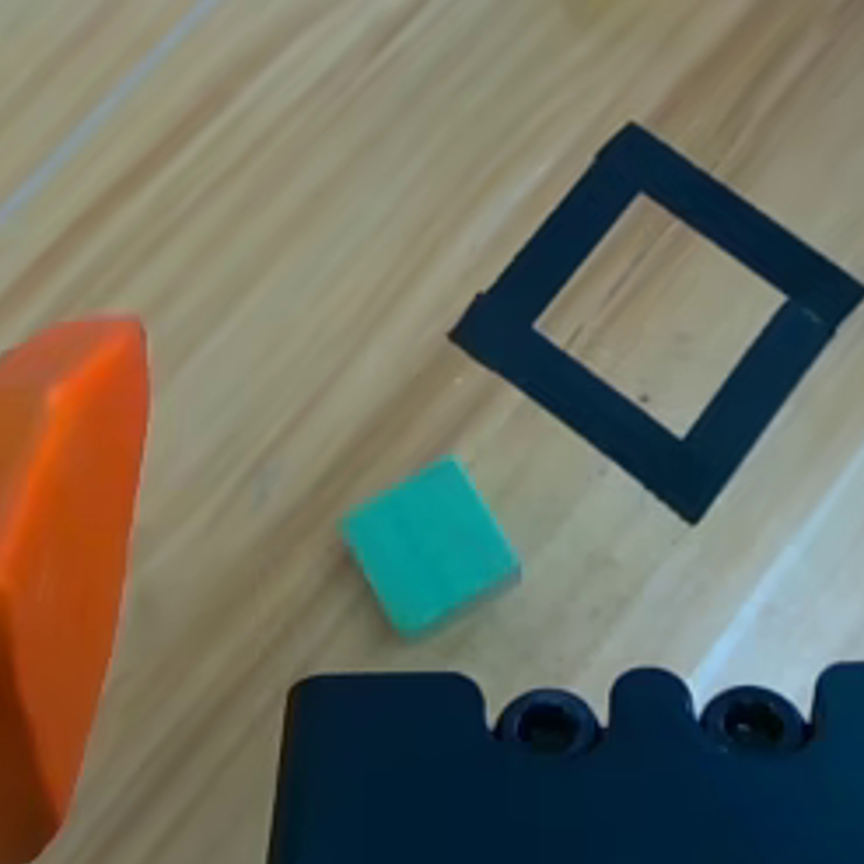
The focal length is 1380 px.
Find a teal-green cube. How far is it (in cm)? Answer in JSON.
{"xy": [432, 554], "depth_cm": 40.5}
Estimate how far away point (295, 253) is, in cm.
48.1
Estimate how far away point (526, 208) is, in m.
0.48
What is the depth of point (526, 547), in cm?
44.4
